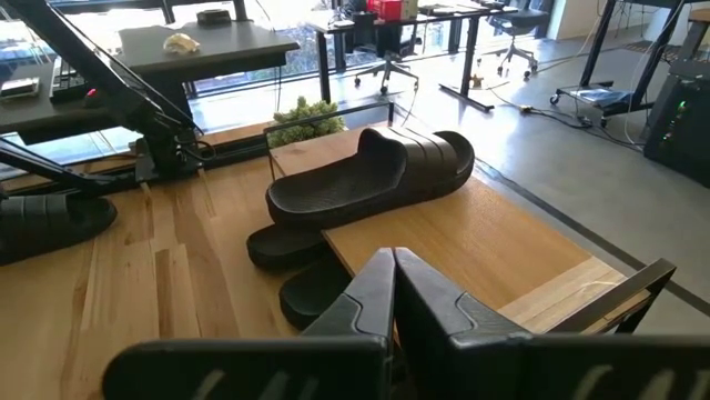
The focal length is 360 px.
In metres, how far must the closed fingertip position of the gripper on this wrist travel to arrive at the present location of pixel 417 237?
0.241

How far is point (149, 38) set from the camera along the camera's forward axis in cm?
114.4

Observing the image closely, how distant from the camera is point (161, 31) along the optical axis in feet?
4.012

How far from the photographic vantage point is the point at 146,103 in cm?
63.0

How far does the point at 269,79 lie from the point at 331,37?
73.2 cm

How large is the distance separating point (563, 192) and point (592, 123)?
3.800 ft

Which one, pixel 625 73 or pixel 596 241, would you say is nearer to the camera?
pixel 596 241

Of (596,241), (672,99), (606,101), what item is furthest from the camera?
(606,101)

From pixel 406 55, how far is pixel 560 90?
1.448 meters

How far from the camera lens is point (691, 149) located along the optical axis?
2266 mm

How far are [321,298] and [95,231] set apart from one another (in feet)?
1.372

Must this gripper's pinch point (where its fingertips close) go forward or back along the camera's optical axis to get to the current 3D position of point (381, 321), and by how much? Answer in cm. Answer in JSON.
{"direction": "back", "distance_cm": 4.6}

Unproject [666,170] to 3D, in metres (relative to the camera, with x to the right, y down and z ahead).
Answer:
(1.953, -0.200, 2.285)

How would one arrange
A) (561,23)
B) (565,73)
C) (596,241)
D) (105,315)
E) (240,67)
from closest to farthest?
(105,315) → (240,67) → (596,241) → (565,73) → (561,23)

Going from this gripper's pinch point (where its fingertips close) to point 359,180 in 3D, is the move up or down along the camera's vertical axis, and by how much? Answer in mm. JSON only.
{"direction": "up", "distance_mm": 41}

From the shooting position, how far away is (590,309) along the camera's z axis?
0.248 metres

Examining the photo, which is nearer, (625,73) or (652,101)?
(652,101)

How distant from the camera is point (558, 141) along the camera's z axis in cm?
264.8

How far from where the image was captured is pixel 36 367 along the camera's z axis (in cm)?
39.7

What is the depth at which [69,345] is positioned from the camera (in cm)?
41.9

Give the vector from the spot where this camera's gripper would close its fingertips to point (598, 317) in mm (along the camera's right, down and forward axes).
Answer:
(152, 60, 135)

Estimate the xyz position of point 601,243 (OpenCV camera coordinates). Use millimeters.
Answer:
(1187, 208, 1765)

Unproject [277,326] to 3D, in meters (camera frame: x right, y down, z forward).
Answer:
(-0.100, 0.149, 0.430)

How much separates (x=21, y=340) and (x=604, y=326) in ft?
1.984

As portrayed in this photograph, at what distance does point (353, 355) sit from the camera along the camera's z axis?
0.114 ft

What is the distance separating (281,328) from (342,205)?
0.609 feet

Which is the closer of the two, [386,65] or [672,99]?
[672,99]
